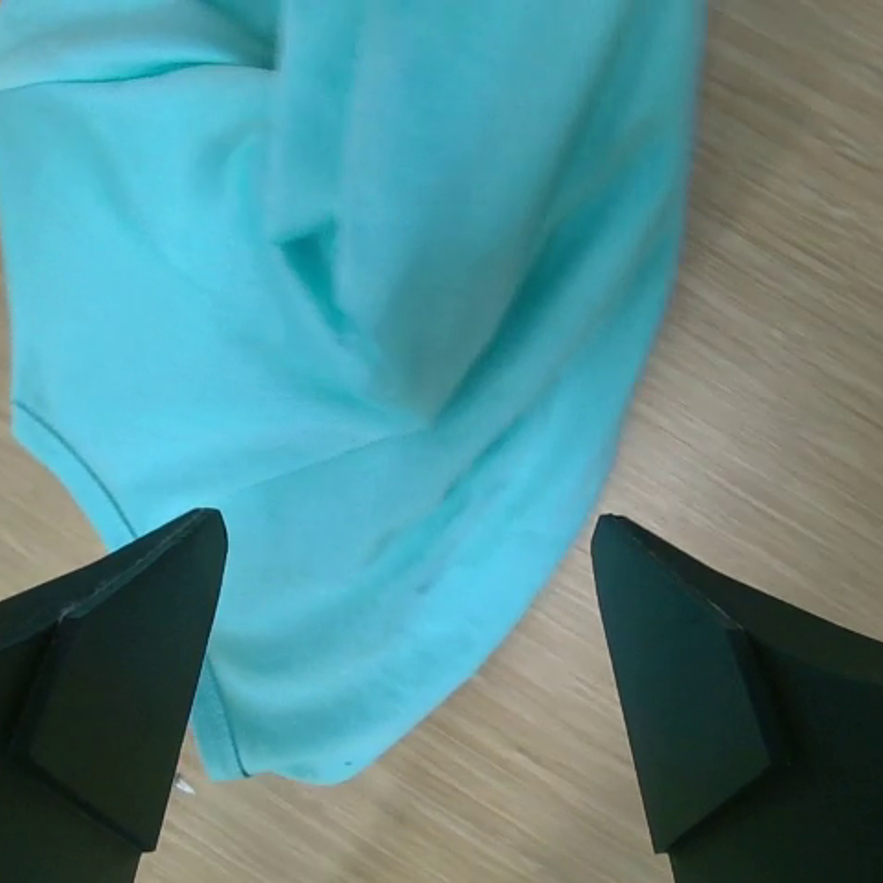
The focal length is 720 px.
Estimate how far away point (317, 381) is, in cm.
26.3
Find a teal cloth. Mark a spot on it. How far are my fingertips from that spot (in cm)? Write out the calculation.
Where the fingertips would meet: pixel (403, 527), depth ≈ 14.9 cm
Teal cloth: pixel (343, 252), depth ≈ 18.7 cm
Ahead = object depth - fingertip depth = 18.7 - 14.9 = 3.8 cm
Right of the fingertips ≈ -1.6 cm
Down from the fingertips ≈ -6.7 cm
Total distance = sqrt(ahead^2 + right^2 + down^2) = sqrt(3.8^2 + (-1.6)^2 + (-6.7)^2) = 7.9 cm
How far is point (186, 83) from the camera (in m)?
0.211
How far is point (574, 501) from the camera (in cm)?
26.9
